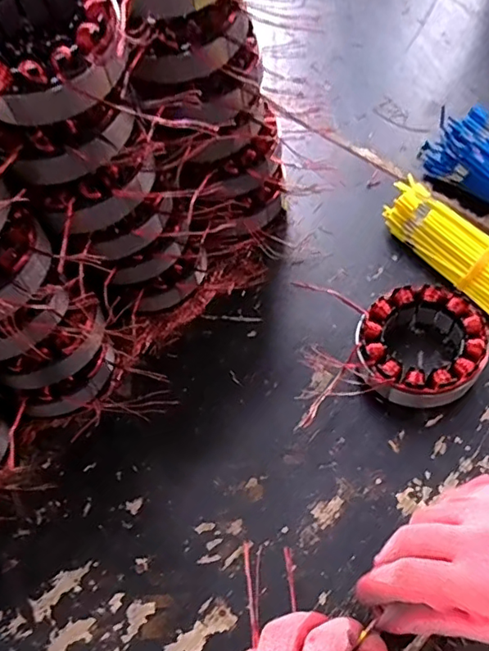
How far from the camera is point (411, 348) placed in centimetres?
40.1

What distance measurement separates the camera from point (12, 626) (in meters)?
0.301

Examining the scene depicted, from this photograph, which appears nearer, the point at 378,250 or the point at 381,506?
the point at 381,506

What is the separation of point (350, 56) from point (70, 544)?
0.525 metres

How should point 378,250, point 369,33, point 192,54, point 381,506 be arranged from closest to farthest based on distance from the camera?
point 381,506 < point 192,54 < point 378,250 < point 369,33

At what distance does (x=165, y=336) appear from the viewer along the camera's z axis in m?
0.428

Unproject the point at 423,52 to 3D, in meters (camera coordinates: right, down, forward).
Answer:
(0.178, -0.250, 0.606)

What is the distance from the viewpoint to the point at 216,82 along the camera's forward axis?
15.03 inches

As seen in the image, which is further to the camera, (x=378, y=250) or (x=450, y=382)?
(x=378, y=250)

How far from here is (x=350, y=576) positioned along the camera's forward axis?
296 millimetres

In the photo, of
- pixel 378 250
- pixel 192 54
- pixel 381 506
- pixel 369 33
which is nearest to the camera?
pixel 381 506

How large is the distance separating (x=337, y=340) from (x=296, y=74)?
29.8 cm

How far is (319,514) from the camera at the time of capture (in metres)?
0.326

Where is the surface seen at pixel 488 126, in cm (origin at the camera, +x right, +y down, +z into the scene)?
(19.8, -14.8, 47.8)

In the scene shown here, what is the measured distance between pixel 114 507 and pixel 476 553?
23.3cm

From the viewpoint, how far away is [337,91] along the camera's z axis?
1.875ft

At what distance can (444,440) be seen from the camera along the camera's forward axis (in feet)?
1.148

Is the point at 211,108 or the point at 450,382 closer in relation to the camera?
the point at 450,382

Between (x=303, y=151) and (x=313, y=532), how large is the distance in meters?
0.345

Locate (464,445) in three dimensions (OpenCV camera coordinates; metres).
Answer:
(0.149, 0.084, 0.346)

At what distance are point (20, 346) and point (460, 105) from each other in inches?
17.91

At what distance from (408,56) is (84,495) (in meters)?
0.520

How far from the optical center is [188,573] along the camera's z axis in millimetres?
310
